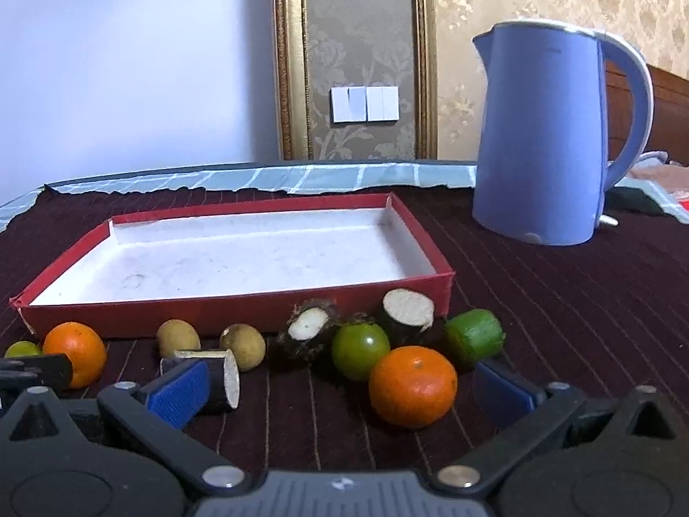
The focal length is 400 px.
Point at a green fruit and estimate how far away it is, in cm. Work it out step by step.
Location: (358, 348)
Edge pixels: (339, 371), (376, 324)
Size in pixels = √((376 − 339)² + (371 − 324)²) = 60 px
True size ≈ 3.1 cm
Depth = focal length × true size / size in pixels = 400 × 3.1 / 60 = 20.7 cm
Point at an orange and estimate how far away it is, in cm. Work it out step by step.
Location: (412, 382)
Edge pixels: (368, 387), (456, 387)
Size in pixels = 456 − 368 = 88 px
True size ≈ 4.1 cm
Depth = focal length × true size / size in pixels = 400 × 4.1 / 88 = 18.6 cm
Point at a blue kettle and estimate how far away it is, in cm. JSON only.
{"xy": [543, 170], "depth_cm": 34.9}
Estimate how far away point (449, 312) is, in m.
0.269
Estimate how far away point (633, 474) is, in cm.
4.6
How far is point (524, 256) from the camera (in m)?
0.347
